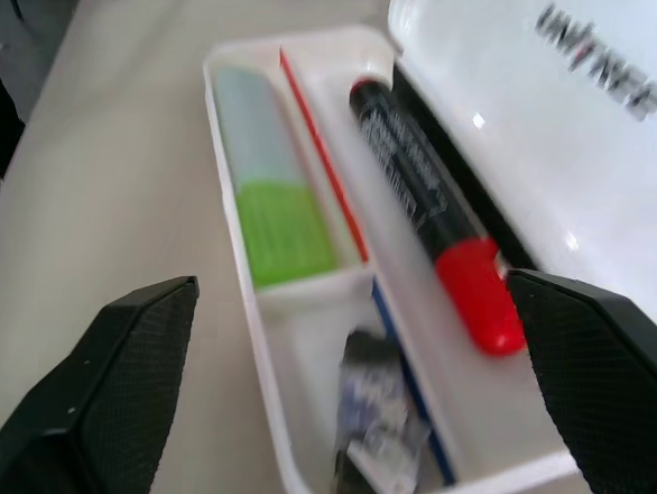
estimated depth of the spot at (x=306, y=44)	216 millimetres
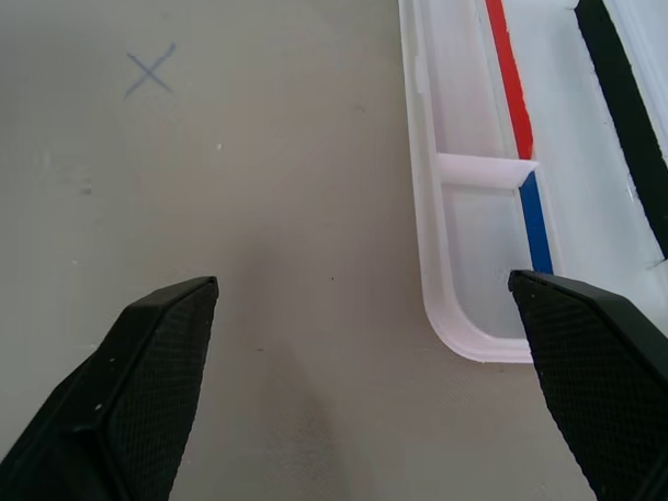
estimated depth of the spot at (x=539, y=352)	90 millimetres
